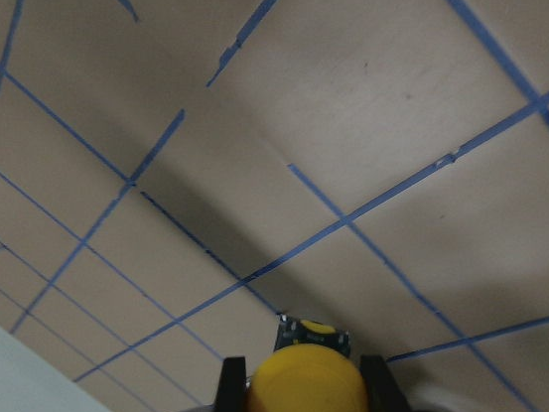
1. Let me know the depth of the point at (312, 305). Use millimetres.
It's about 721 mm away.
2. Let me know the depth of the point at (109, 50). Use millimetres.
It's about 566 mm away.
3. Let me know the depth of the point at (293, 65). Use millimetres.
It's about 486 mm away.
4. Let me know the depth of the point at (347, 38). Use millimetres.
It's about 448 mm away.
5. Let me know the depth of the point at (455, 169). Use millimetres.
It's about 489 mm away.
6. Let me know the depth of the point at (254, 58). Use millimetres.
It's about 498 mm away.
